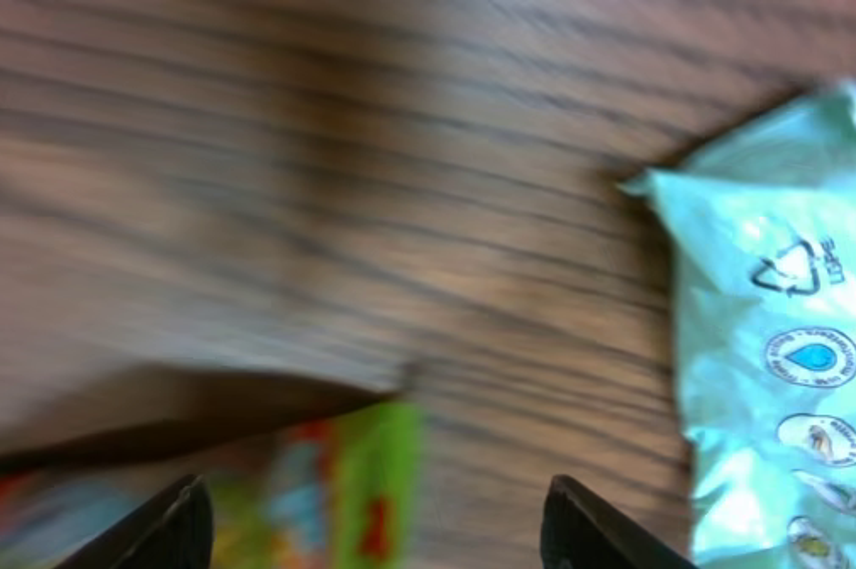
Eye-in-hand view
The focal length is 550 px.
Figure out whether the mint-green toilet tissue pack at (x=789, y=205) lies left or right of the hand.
right

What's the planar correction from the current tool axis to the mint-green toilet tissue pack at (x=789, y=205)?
right 7.6 centimeters / up 4.6 centimeters

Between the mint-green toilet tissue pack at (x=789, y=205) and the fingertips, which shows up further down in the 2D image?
the fingertips

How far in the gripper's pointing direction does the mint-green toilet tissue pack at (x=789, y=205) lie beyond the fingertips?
~2.8 centimeters

